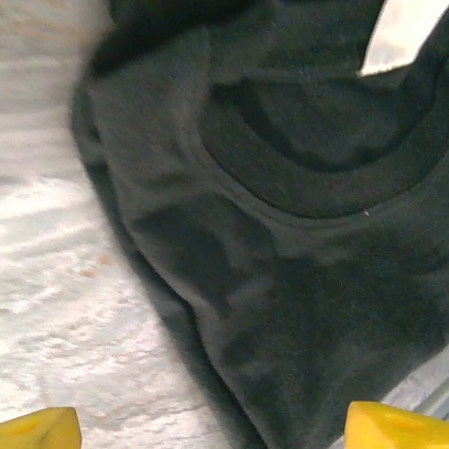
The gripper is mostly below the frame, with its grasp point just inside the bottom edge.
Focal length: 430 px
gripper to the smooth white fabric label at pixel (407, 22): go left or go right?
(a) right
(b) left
a
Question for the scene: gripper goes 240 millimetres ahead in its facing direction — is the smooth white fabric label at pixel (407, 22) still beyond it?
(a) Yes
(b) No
b
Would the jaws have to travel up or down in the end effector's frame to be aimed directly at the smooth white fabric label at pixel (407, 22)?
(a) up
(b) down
a
